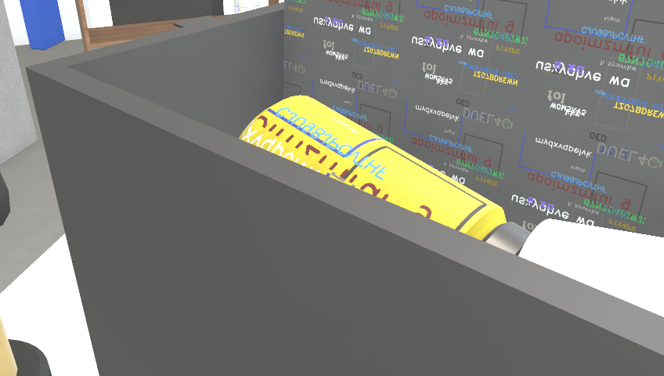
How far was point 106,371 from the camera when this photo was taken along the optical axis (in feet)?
1.189

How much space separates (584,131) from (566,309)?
147 millimetres

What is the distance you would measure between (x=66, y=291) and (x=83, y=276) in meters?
0.176

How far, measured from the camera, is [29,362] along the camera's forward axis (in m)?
0.372

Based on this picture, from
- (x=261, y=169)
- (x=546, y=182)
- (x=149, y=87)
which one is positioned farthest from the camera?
(x=149, y=87)

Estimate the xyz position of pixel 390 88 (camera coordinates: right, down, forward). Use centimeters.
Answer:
(3.1, -5.2, 32.7)

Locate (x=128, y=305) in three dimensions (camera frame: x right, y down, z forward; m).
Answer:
(-0.100, 0.058, 0.304)

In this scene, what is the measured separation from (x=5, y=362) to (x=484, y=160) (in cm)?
28.4

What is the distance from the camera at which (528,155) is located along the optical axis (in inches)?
11.36

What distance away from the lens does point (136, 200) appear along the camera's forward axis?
25.7 centimetres

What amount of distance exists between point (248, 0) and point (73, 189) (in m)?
1.948

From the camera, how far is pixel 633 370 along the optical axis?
0.136 m

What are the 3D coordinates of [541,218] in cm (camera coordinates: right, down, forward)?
(9.9, 1.4, 29.4)

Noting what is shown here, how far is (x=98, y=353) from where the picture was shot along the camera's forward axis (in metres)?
0.359

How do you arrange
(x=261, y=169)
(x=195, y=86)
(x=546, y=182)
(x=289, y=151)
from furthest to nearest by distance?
(x=195, y=86), (x=546, y=182), (x=289, y=151), (x=261, y=169)

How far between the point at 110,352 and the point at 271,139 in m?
0.169

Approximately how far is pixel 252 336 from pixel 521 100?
15.8 centimetres

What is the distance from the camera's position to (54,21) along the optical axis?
307.2 centimetres

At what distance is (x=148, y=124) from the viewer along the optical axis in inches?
8.97

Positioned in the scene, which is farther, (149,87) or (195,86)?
(195,86)

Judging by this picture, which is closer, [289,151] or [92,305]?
[289,151]

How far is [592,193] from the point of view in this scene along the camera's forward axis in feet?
0.901
